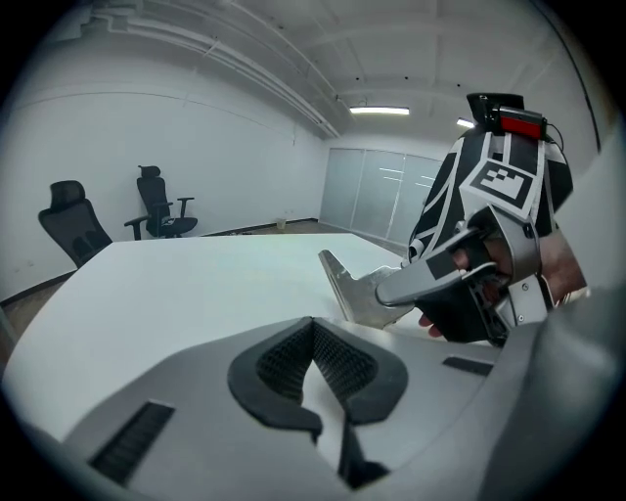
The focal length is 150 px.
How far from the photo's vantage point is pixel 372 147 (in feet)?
11.358

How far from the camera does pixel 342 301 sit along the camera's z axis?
0.155 m

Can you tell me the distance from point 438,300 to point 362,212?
170.20 inches

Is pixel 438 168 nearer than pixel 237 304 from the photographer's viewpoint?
No

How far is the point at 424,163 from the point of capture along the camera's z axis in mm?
2898

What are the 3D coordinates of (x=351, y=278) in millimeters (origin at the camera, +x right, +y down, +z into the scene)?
(46, 35, 167)

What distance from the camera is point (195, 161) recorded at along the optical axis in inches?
63.52

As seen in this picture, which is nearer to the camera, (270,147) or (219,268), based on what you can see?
(219,268)

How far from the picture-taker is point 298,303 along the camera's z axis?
0.226 meters

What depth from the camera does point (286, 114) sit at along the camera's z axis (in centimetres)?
256.3

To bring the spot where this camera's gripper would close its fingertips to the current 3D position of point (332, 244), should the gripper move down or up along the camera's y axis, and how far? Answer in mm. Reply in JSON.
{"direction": "up", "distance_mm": 67}

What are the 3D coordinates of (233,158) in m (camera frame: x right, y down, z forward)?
(-1.324, -1.516, 2.089)

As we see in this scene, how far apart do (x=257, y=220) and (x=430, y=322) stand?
127.06 inches

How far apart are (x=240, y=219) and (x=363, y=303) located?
9.636ft

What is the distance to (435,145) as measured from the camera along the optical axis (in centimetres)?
262.5

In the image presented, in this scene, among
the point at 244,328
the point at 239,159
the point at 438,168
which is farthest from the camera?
the point at 438,168

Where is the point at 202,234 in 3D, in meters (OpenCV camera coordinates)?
(-1.789, -0.225, 2.101)

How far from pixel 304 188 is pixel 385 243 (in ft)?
8.866

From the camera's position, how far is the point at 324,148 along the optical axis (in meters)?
4.101

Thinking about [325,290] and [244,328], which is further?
[325,290]

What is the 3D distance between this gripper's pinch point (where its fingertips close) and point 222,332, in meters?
0.136

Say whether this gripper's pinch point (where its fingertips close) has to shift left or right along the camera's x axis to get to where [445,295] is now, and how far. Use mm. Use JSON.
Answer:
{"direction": "right", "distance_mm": 105}

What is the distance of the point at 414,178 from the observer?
313.2cm

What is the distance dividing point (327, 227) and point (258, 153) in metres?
2.760

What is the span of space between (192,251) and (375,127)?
491.2cm

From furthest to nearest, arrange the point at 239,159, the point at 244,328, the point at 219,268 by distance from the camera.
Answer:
the point at 239,159, the point at 219,268, the point at 244,328

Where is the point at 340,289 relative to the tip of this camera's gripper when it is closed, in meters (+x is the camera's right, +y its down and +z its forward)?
(0.025, -0.007, 0.052)
